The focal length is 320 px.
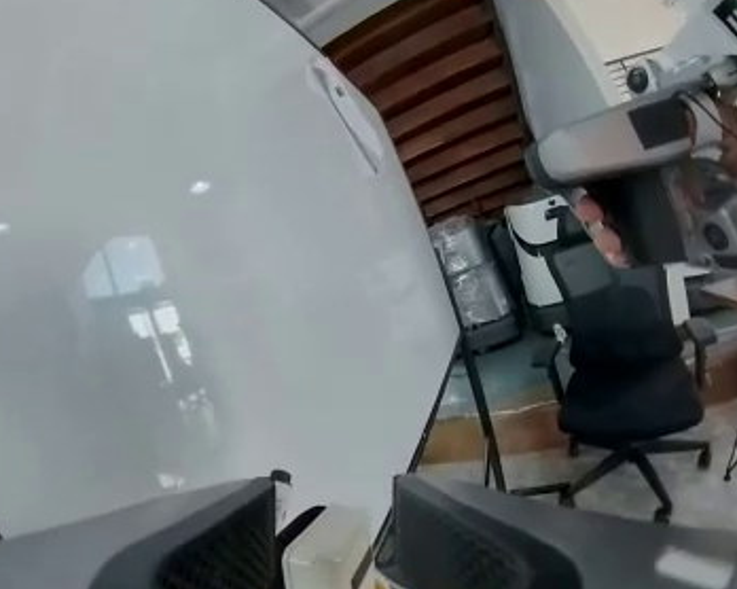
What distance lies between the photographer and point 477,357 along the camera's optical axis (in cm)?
243.3

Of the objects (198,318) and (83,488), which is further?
(198,318)

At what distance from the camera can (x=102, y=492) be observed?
0.106 metres

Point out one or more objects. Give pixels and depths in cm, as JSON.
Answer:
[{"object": "whiteboard", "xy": [170, 191], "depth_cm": 20.7}]

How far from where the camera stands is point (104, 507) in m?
0.104

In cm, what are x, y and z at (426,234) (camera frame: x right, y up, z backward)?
(20.0, 20.6, -108.5)

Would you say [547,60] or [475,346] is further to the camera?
[475,346]

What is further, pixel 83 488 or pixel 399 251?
pixel 399 251

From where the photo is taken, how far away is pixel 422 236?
39.77 inches

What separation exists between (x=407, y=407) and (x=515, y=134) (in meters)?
2.896

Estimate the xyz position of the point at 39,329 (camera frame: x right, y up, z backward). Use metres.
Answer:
(-0.155, -0.015, -0.104)

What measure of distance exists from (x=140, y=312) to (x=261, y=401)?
115mm

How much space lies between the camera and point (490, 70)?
2171 mm

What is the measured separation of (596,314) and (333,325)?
4.348ft

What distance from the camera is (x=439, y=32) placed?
1852 mm

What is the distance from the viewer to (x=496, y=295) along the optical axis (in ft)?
7.848

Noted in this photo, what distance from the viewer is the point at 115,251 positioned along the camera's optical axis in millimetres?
155

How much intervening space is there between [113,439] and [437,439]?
186.3 cm
